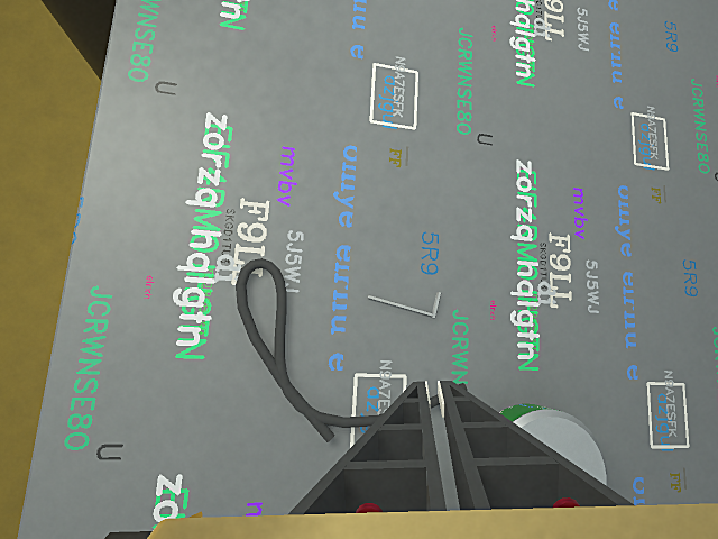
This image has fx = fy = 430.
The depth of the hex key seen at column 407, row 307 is 29.6 cm.
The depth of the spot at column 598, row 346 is 31.5 cm.
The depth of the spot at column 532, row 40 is 35.2 cm.
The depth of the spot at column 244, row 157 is 30.1 cm.
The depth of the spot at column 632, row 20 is 37.2 cm.
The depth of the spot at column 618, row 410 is 30.9 cm.
